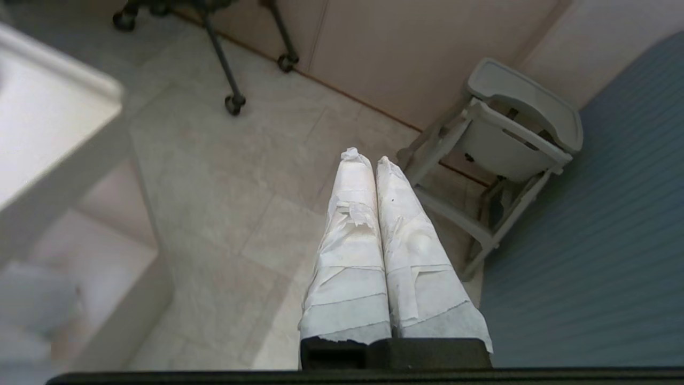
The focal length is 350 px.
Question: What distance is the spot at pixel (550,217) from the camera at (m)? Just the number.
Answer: 1.33

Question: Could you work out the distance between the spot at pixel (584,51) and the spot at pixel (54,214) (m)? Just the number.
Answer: 1.69

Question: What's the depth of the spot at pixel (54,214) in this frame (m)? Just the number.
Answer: 0.45

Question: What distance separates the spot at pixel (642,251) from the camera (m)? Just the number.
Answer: 0.90

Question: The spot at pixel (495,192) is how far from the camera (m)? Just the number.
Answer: 1.79

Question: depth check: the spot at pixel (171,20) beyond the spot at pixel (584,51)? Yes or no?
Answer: Yes.

